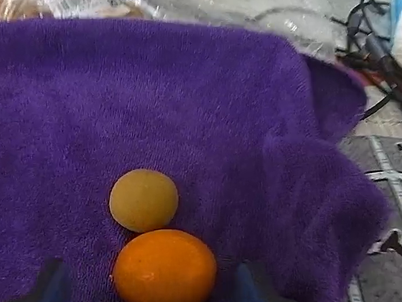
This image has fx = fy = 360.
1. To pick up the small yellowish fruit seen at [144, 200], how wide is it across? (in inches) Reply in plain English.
A grasp on the small yellowish fruit seen at [144, 200] requires a jaw opening of about 1.1 in.
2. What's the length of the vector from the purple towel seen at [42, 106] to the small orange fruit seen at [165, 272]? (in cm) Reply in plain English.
The purple towel seen at [42, 106] and the small orange fruit seen at [165, 272] sit about 13.0 cm from each other.
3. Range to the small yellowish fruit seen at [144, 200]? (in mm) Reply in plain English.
The distance between the lens and the small yellowish fruit seen at [144, 200] is 138 mm.
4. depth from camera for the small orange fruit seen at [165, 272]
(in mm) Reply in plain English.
The small orange fruit seen at [165, 272] sits 116 mm from the camera.
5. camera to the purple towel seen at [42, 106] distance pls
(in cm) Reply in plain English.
The purple towel seen at [42, 106] appears at a camera distance of 19.9 cm.
